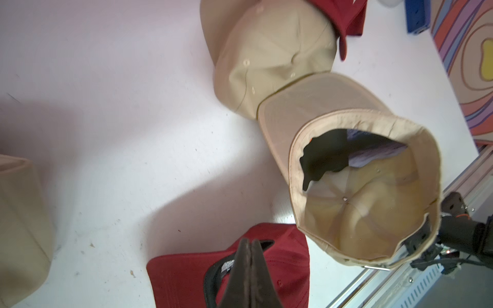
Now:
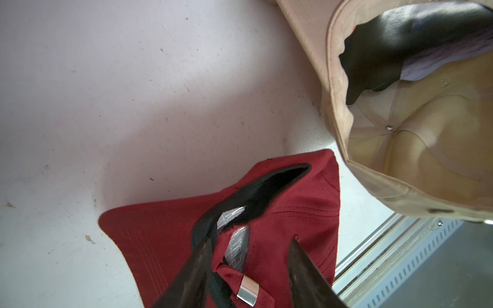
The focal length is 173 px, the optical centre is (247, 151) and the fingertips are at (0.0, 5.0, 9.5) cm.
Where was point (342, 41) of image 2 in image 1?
[300, 151]
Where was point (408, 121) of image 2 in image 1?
[354, 196]
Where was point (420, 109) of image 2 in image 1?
[362, 188]
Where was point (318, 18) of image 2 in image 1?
[285, 140]
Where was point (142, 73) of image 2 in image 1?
[183, 163]
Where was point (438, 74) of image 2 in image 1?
[372, 164]
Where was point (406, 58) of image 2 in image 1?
[349, 154]
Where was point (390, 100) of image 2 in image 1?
[345, 179]
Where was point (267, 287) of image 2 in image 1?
out of view
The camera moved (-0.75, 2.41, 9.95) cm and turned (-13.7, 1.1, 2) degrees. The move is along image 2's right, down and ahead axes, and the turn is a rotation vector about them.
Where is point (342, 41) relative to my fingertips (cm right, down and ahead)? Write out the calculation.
Match in image 1: (300, 151)
Lens distortion: small, but non-square pixels can throw off triangulation
Depth by eye ≈ 14.2 cm
Right of the camera ≈ 7.8 cm
Down from the camera ≈ -8.5 cm
From the fingertips = (right, down, depth) - fingertips = (7.8, -8.5, 14.2) - (0.0, 5.0, 9.5) = (7.8, -13.5, 4.7) cm
Between the fingers? no
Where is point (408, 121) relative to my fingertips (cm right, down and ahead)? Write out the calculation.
Match in image 1: (354, 196)
Lens distortion: small
Corrected for the turn = (354, 196) rotated by (13.7, -1.1, -2) degrees = (347, 150)
Parallax in x = 347 - 408 = -61 px
Pixels from centre = 347 - 247 = 100 px
Depth = (focal length · move right - pixels from centre · move ahead) / parallax = (173 · (-0.75) - 100 · 9.95) / (-61) = (-129.75 - 995) / (-61) = -1124.75 / (-61) = 18.4 cm
Right of the camera ≈ 17.2 cm
Down from the camera ≈ -3.0 cm
From the fingertips = (right, down, depth) - fingertips = (17.2, -3.0, 18.4) - (0.0, 5.0, 9.5) = (17.2, -8.0, 8.9) cm
Between the fingers? no
